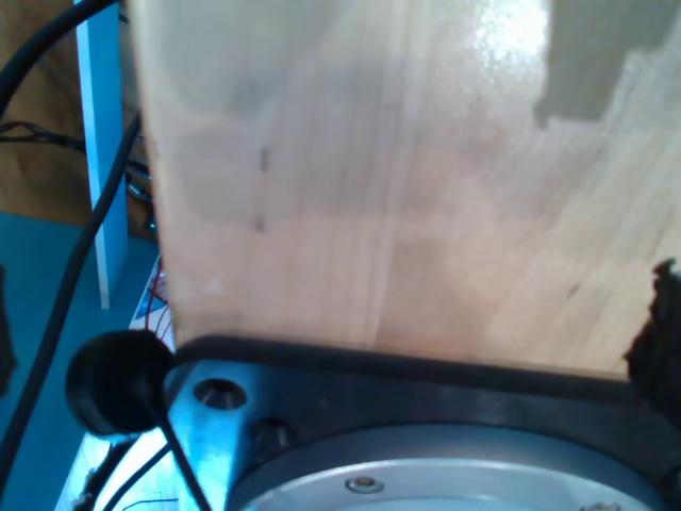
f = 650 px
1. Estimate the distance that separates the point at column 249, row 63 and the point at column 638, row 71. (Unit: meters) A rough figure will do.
The distance is about 0.06m.
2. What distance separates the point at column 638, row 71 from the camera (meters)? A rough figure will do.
Approximately 0.09m.
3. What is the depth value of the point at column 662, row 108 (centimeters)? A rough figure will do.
Somewhere near 10cm.
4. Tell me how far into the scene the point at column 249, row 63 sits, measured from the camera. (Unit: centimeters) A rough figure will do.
The depth is 10cm.
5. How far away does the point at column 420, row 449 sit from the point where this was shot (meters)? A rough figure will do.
I'd estimate 0.14m.
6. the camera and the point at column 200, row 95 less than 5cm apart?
no
